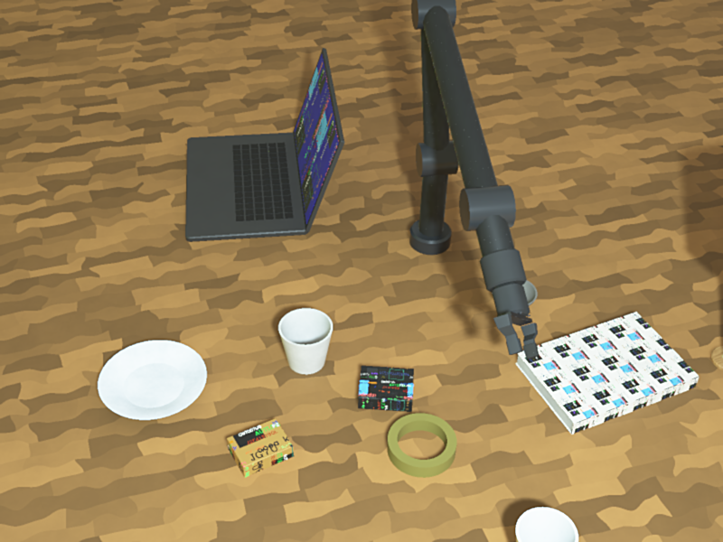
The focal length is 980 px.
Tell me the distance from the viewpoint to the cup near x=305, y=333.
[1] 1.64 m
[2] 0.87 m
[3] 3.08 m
1
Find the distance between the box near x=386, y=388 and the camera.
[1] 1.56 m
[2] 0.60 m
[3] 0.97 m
1
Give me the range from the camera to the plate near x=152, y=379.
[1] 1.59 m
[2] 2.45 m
1
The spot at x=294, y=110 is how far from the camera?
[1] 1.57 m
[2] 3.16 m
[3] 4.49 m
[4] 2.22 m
4
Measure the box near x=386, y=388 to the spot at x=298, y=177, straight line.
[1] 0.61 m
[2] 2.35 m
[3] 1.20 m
1
